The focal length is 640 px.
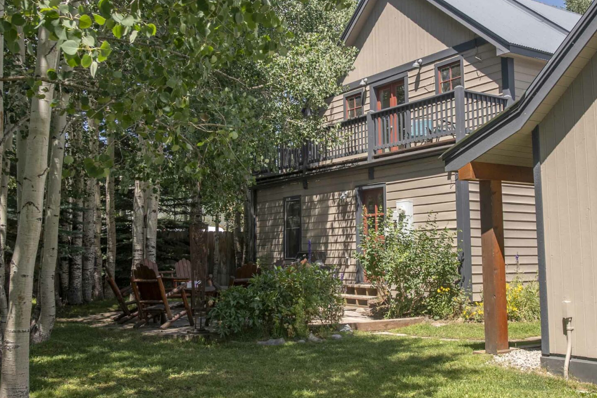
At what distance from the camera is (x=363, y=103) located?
715 inches

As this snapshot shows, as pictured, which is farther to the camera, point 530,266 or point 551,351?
point 530,266

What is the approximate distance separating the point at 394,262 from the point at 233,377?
20.4 ft

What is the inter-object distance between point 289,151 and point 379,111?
421 cm

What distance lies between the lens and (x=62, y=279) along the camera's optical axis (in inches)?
711

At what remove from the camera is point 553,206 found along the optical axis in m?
7.67

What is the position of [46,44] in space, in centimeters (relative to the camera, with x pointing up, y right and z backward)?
(153, -247, -639)

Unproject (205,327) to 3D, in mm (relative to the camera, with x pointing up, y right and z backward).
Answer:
(-2162, -1561, -11025)

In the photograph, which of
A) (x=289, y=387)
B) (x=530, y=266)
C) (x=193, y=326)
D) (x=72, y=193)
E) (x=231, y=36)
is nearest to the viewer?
(x=231, y=36)

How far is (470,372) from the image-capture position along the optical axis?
7.68 metres

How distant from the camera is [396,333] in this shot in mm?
11501

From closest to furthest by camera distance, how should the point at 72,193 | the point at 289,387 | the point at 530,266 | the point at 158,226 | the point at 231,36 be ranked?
the point at 231,36
the point at 289,387
the point at 530,266
the point at 72,193
the point at 158,226

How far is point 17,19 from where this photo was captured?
3499 millimetres

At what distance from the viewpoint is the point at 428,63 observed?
15.9 metres

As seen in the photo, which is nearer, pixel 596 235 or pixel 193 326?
pixel 596 235

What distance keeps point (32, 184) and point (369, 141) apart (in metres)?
10.7

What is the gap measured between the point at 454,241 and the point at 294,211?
6732 mm

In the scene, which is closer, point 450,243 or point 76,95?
point 76,95

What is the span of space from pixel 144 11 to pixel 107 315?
1089 centimetres

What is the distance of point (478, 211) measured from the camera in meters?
13.8

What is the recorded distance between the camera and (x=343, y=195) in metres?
17.1

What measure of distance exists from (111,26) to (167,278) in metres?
11.1

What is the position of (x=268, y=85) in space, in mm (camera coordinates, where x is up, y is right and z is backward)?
(2450, -642, -13698)
